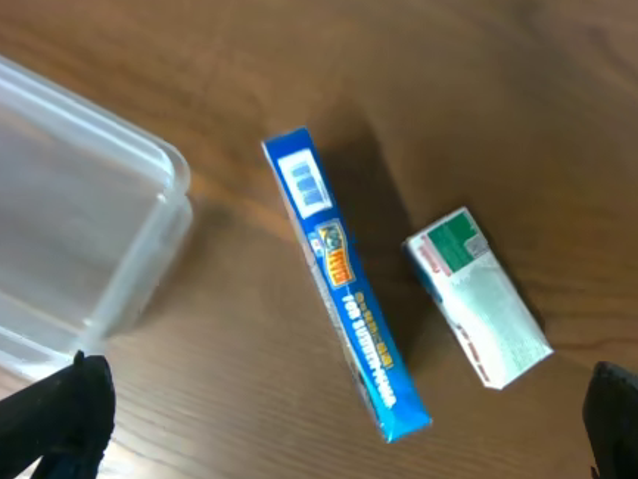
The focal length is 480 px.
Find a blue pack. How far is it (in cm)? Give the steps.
Pixel: (386, 386)
Opposite edges: (281, 136), (407, 432)
Size in the image = √((407 − 281)² + (432 − 136)²) = 322 px
Real size ≈ 16.7 cm
Depth = focal length × real size / size in the image = 480 × 16.7 / 322 = 24.9 cm
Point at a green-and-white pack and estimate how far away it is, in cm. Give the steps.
Pixel: (497, 330)
Opposite edges: (431, 224), (522, 372)
Size in the image = √((522 − 431)² + (372 − 224)²) = 174 px
Real size ≈ 11.9 cm
Depth = focal length × real size / size in the image = 480 × 11.9 / 174 = 32.8 cm
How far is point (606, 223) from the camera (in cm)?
39.0
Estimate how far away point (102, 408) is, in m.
0.09
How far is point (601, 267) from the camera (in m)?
0.38
